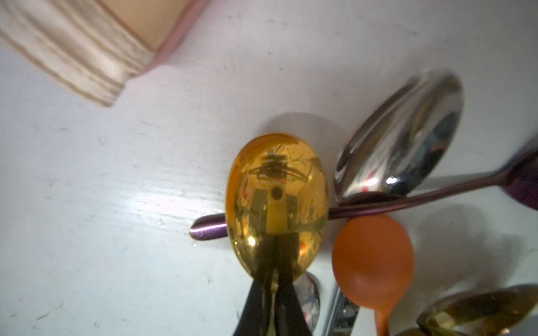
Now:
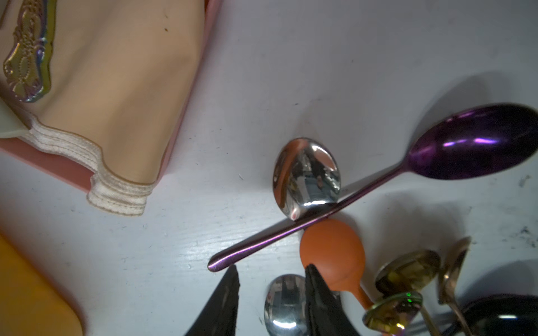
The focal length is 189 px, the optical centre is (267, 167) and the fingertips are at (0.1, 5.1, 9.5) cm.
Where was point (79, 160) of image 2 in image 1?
out of view
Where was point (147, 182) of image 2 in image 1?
[144, 40]
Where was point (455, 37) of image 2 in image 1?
out of view
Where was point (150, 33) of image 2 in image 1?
out of view
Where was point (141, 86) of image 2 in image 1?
out of view
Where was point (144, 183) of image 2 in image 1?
[138, 36]
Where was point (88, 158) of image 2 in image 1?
out of view
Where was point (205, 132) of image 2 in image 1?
[259, 16]
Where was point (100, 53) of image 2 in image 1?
out of view
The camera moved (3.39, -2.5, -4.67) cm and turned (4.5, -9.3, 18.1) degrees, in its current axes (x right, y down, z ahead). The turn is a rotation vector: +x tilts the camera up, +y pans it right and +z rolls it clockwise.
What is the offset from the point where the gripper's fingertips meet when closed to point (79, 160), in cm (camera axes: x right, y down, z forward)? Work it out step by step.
Same point in image 1: out of view, so can't triangulate
Estimated depth ~ 12.5 cm
Right of the camera = (x - centre x) * depth / focal length = (79 - 267) * 12.5 / 189 = -12.4 cm
Down from the camera = (y - centre y) * depth / focal length = (160 - 167) * 12.5 / 189 = -0.5 cm
Offset = (right, down, depth) - fingertips = (-12.4, -0.5, 12.5) - (0.1, 5.1, 9.5) = (-12.5, -5.6, 3.0) cm
Would closing now pinch that exact spot? no
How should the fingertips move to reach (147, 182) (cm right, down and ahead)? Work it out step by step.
Same point in image 1: (144, 40)
Lens distortion: small
Corrected for the turn = (144, 40) rotated by (-4.5, 9.3, -18.1) degrees = (161, 104)
Parallax in y = 104 - 182 = -78 px
Pixels from centre = 104 - 167 = -63 px
Depth = (focal length * move down - pixels from centre * move ahead) / parallax = (189 * (-2.5) - (-63) * (-4.67)) / (-78) = (-472.5 - 294.21) / (-78) = -766.71 / (-78) = 9.8 cm
Right of the camera = (x - centre x) * depth / focal length = (147 - 267) * 9.8 / 189 = -6.2 cm
Down from the camera = (y - centre y) * depth / focal length = (182 - 167) * 9.8 / 189 = 0.8 cm
Offset = (right, down, depth) - fingertips = (-6.2, 0.8, 9.8) - (0.1, 5.1, 9.5) = (-6.3, -4.3, 0.3) cm
Would closing now pinch that exact spot? no
